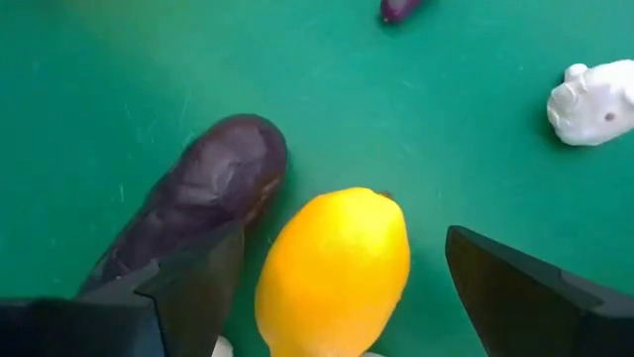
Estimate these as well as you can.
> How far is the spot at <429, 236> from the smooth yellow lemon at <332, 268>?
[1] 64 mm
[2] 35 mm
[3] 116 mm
1
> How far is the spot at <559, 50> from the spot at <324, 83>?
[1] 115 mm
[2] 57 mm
1
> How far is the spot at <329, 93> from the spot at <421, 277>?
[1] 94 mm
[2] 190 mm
1
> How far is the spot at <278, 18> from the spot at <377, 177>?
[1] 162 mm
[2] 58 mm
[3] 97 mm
3
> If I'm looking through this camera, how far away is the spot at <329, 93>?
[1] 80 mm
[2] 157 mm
2
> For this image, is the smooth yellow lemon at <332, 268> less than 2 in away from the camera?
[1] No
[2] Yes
1
